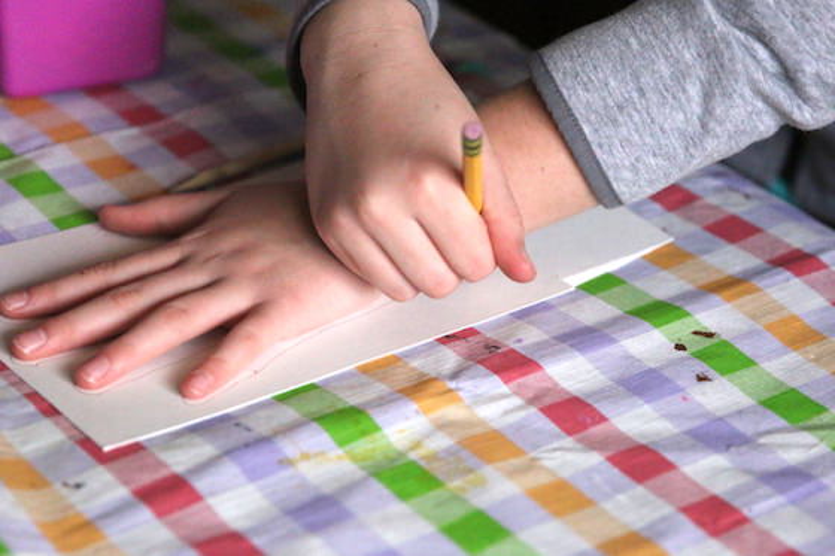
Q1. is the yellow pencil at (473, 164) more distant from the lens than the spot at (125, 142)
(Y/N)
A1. N

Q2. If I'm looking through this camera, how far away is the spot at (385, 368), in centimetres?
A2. 80.6

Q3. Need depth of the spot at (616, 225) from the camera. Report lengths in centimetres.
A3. 92.4

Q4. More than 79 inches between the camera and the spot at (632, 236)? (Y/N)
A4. N

